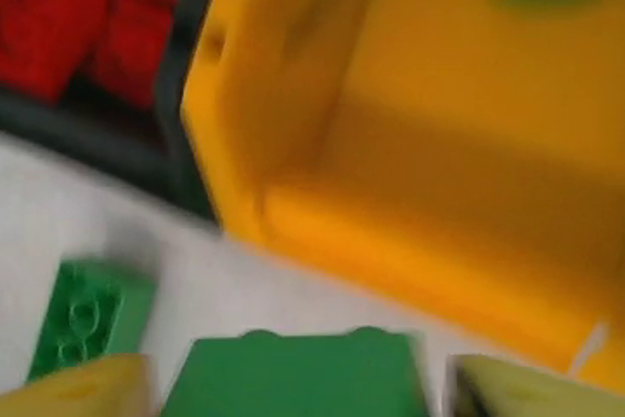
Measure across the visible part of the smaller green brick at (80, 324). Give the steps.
Physical span ~ 3.5 cm
Opposite edges: (47, 314), (138, 341)
Span in pixels = sqrt((138 - 47)**2 + (341 - 314)**2) = 95 px
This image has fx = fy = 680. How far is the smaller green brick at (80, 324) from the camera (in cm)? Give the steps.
Depth = focal length * physical span / span in pixels = 680 * 3.5 / 95 = 25.1 cm
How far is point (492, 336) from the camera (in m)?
0.180
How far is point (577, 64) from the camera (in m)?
0.204
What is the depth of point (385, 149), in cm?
22.4
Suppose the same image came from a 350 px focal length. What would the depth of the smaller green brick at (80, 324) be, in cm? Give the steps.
Depth = focal length * physical span / span in pixels = 350 * 3.5 / 95 = 12.9 cm
